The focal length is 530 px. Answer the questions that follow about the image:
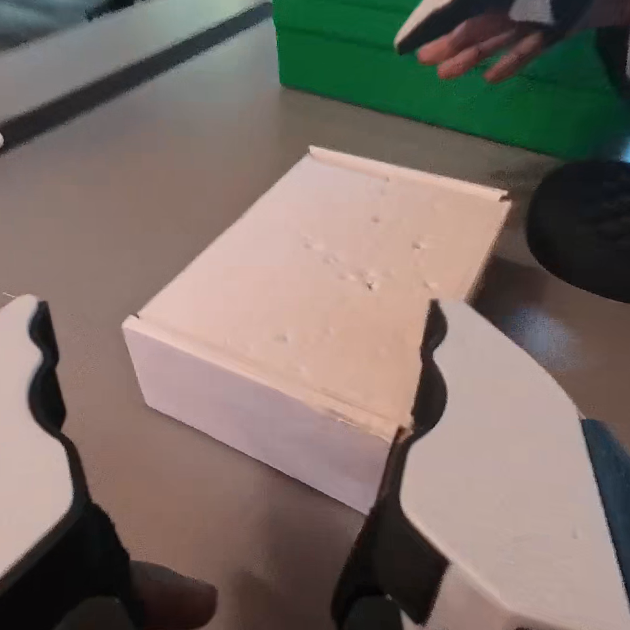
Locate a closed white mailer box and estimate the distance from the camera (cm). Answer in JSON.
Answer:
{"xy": [321, 300], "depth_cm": 20.3}

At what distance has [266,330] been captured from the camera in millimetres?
189

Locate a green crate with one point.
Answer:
[382, 42]

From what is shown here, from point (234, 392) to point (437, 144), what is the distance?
307 millimetres

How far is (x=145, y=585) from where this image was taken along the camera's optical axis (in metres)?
0.17

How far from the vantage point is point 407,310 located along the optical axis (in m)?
0.20

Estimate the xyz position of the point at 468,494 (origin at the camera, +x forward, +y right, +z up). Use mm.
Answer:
(76, 21, -25)

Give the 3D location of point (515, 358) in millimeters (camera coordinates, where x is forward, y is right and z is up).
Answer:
(106, 37, -9)

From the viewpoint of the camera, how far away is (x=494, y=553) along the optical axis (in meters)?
0.07

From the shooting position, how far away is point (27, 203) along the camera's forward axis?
33.6 cm

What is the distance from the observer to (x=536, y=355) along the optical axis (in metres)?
0.26

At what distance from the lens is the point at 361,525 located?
0.20 m

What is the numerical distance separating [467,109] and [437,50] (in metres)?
0.14

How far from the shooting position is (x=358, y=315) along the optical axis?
0.20 m
